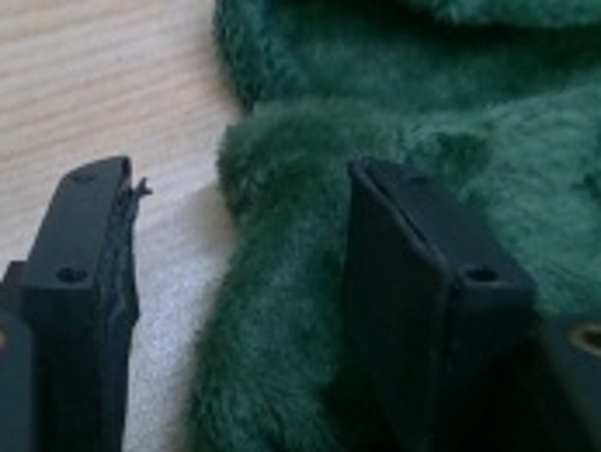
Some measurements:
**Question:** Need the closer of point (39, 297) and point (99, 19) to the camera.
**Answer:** Point (39, 297)

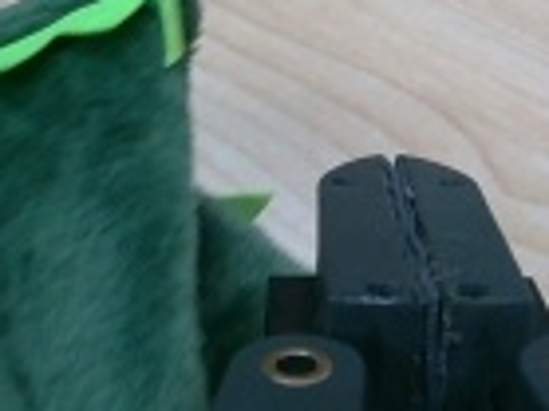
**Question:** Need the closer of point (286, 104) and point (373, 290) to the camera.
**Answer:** Point (373, 290)

